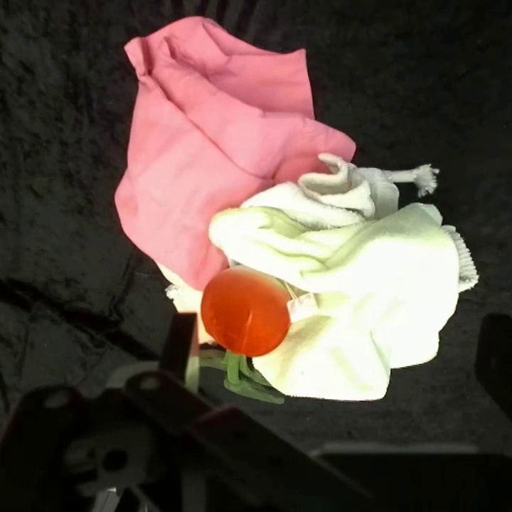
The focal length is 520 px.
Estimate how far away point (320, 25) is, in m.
0.45
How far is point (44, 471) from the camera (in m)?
0.09
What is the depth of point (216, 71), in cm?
43.6
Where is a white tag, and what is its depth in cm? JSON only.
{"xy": [304, 304], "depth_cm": 40.3}
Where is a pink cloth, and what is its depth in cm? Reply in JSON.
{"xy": [227, 139], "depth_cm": 40.4}
